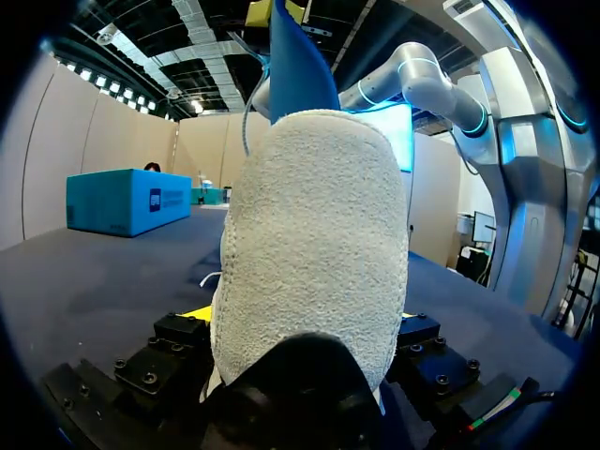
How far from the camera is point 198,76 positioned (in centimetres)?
328.5

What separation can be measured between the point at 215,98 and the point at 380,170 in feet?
19.389

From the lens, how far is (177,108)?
415.2cm

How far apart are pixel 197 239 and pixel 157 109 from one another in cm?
603.7

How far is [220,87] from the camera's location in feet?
11.969

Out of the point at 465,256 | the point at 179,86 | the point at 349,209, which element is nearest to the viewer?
the point at 349,209

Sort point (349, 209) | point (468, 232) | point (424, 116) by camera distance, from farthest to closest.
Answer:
point (424, 116)
point (468, 232)
point (349, 209)

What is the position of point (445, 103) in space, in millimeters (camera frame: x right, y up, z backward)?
(350, 299, -298)

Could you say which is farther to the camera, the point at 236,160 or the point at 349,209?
the point at 236,160

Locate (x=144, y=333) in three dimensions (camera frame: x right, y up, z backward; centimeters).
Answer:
(-11.3, -7.6, -9.8)

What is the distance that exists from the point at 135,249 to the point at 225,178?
2209mm

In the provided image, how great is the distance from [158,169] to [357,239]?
223.5 cm

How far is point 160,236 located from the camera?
341mm

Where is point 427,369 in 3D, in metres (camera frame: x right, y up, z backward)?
(0.041, -0.045, -0.041)

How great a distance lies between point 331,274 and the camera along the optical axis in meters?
0.051

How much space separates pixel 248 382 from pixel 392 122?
186.4 cm

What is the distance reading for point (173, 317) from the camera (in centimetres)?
7.1

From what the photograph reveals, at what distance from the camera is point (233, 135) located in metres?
2.165

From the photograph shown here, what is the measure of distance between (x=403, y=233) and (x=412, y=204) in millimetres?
2524

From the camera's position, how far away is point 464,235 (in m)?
2.051

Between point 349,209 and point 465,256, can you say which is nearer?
point 349,209

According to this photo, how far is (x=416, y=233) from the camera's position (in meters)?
2.206

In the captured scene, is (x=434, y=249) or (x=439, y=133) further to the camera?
(x=439, y=133)
